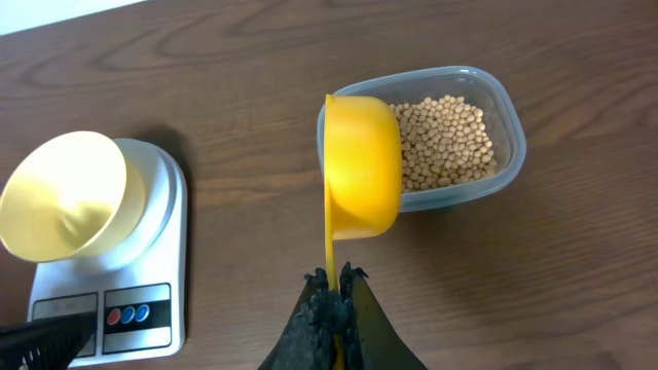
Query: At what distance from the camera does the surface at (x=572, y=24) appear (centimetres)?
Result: 37.4 cm.
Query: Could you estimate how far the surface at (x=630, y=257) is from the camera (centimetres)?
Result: 27.8 cm.
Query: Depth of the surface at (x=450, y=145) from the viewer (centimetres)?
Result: 30.0 cm.
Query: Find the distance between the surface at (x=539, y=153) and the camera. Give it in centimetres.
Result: 32.2 cm.
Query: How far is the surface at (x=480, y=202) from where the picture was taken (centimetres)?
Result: 31.3 cm.
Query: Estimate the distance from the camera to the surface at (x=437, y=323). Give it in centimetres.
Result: 28.0 cm.
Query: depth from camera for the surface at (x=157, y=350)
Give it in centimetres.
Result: 29.1 cm.
